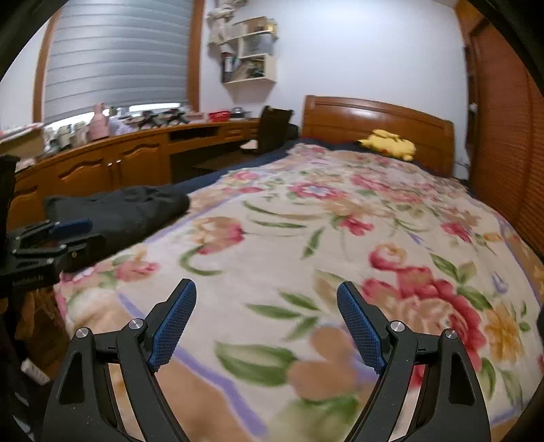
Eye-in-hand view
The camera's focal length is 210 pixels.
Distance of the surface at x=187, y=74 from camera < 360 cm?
yes
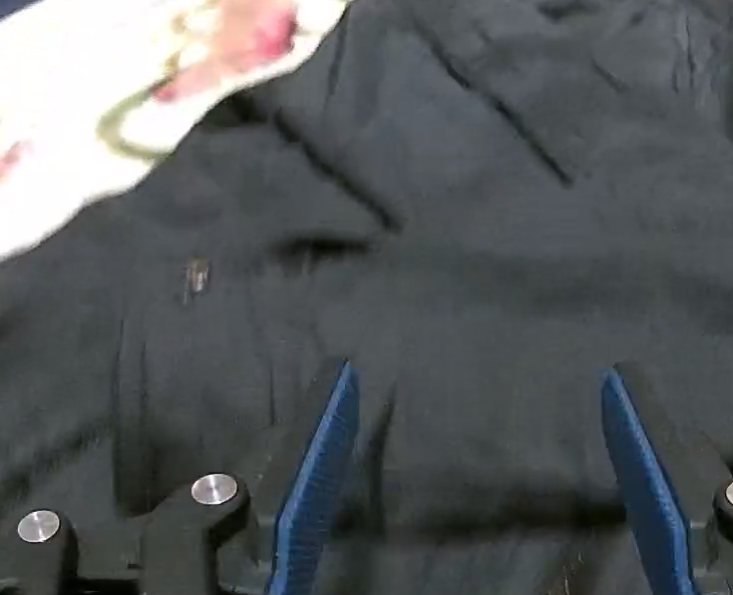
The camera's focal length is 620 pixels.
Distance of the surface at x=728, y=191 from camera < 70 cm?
yes
